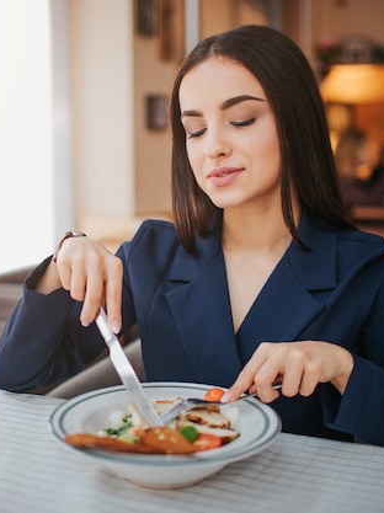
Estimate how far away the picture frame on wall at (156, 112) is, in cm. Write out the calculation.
Edge pixels: (156, 94), (156, 131)
Physical size ≈ 24.2 cm
Size in pixels = 131 - 94 = 37 px
Focal length ≈ 690 px
Distance = focal length · physical size / size in pixels = 690 · 24.2 / 37 = 451.3 cm
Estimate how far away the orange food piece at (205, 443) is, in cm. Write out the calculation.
Edge pixels: (192, 443), (221, 440)
Physical size ≈ 3.2 cm
Size in pixels = √((221 - 192)² + (443 - 440)²) = 29 px
Distance = focal length · physical size / size in pixels = 690 · 3.2 / 29 = 76.1 cm
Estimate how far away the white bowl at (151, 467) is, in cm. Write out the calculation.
Edge pixels: (51, 431), (280, 431)
Physical size ≈ 25.2 cm
Size in pixels = 280 - 51 = 229 px
Distance = focal length · physical size / size in pixels = 690 · 25.2 / 229 = 75.9 cm
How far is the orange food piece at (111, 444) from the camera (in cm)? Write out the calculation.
Edge pixels: (64, 442), (156, 450)
Physical size ≈ 9.6 cm
Size in pixels = √((156 - 64)² + (450 - 442)²) = 92 px
Distance = focal length · physical size / size in pixels = 690 · 9.6 / 92 = 72.0 cm
